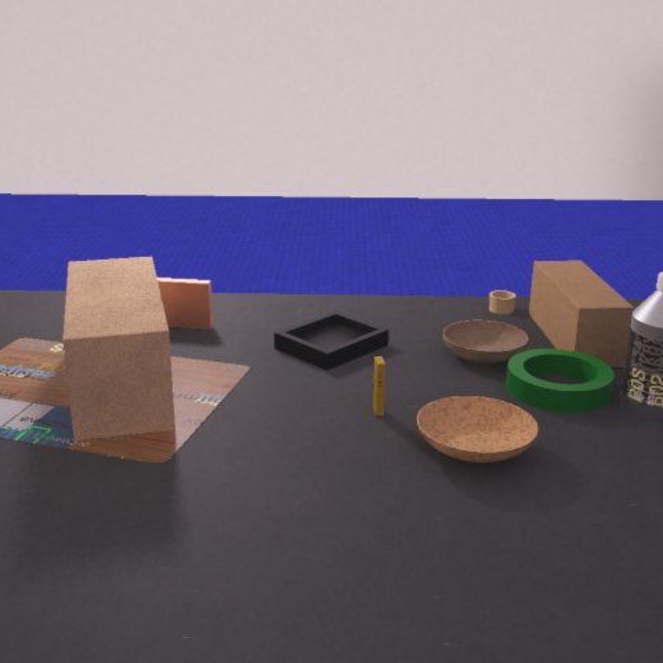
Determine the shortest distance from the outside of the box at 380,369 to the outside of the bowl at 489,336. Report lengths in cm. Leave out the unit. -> 14
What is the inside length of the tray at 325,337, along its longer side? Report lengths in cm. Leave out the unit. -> 9
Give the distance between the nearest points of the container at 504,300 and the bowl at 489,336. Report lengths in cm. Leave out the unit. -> 9
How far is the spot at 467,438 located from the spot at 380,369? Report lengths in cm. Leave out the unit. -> 11
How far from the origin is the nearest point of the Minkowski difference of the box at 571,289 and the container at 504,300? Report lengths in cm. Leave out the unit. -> 2
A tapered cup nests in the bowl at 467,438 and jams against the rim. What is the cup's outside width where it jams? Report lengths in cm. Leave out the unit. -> 11
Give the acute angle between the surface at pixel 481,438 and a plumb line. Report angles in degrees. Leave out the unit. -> 90
